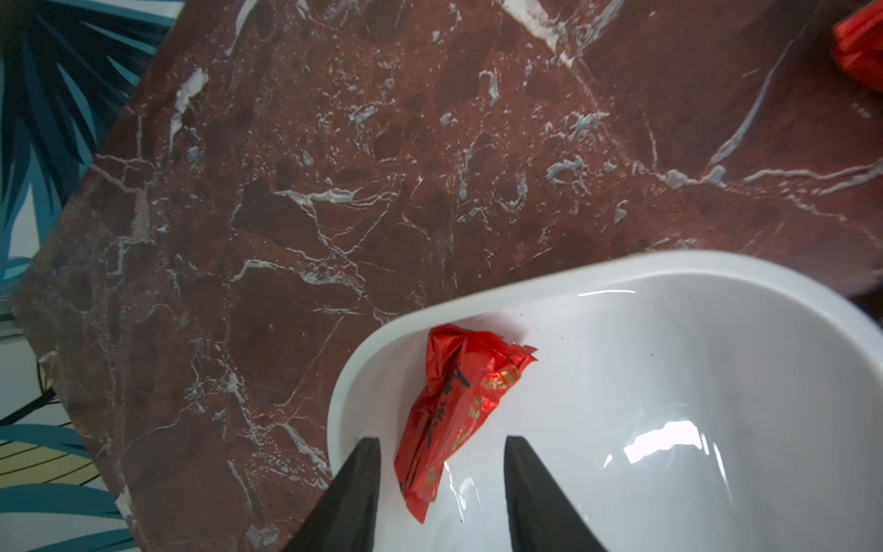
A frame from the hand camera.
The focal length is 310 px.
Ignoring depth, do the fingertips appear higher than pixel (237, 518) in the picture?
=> yes
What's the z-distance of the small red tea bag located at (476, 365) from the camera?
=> 130 millimeters
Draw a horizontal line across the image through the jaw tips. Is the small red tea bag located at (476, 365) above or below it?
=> above
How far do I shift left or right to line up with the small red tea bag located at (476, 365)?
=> right by 15 millimeters
